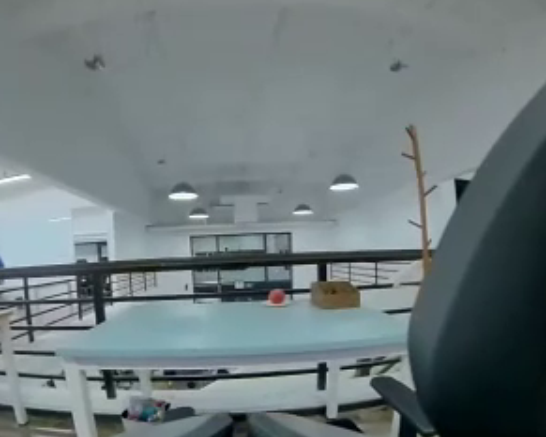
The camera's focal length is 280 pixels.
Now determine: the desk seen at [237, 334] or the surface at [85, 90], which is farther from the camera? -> the surface at [85, 90]
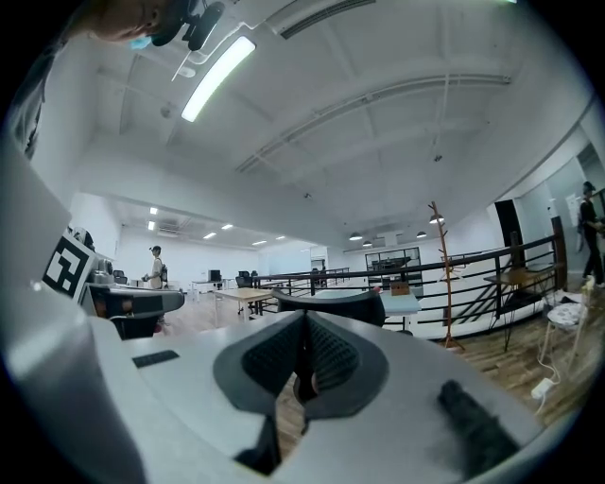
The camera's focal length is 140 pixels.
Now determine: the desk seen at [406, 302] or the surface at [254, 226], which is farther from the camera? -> the surface at [254, 226]
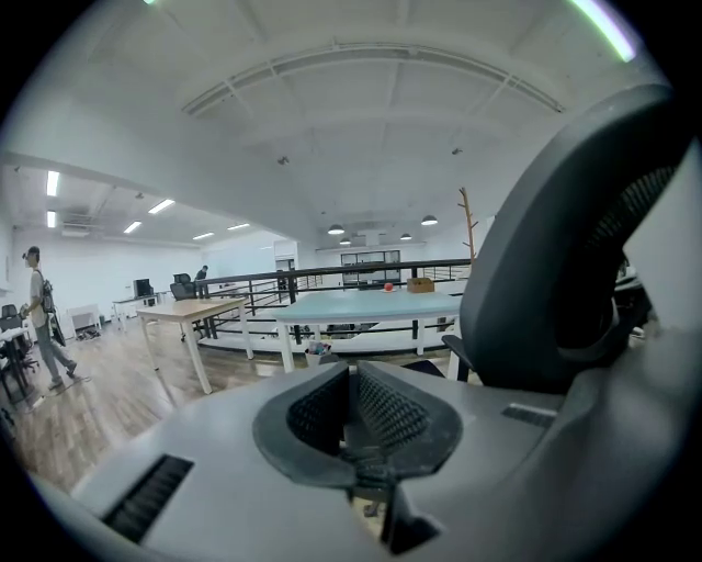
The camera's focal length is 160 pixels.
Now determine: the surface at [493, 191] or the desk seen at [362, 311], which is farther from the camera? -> the surface at [493, 191]
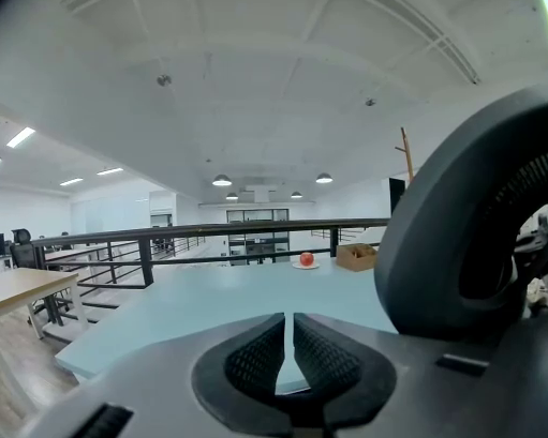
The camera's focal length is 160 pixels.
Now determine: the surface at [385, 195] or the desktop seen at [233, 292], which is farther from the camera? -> the surface at [385, 195]
